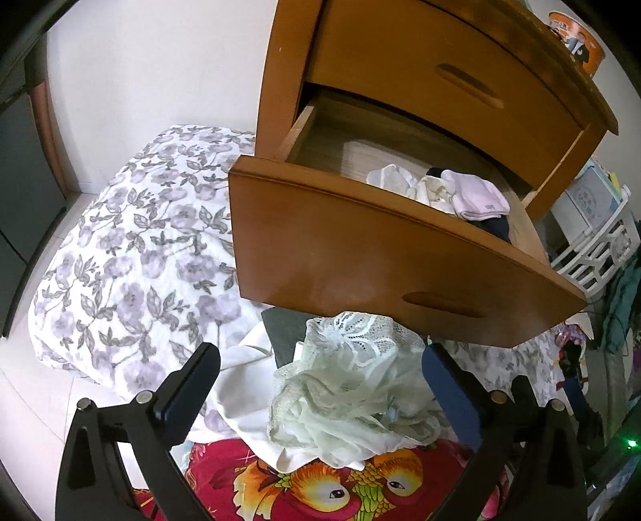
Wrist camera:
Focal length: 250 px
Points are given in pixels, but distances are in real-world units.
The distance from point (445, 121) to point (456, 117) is 17 mm.
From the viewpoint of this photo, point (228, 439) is 239 mm away.
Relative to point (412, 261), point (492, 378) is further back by 220 mm.
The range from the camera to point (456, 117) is 218 mm.
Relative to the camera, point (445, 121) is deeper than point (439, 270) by 73 mm.
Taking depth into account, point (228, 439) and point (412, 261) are 286 mm apart.
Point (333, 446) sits 157 mm from the camera.
